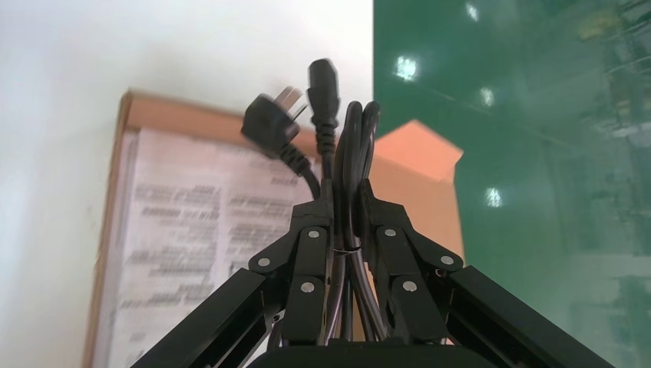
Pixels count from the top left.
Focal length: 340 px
The range from the camera to the three-pin plug at (269, 131) is 25 cm.
In the comparison between the spot at (346, 91) and the spot at (150, 159), the closer to the camera is the spot at (150, 159).
The camera depth at the spot at (145, 129) is 25 cm.
In this image, the depth of the spot at (178, 267) is roughly 24 cm.
Along the camera's viewing axis, the spot at (177, 272) is 24 cm out.
Along the camera's viewing axis, the spot at (4, 187) is 20 cm out.
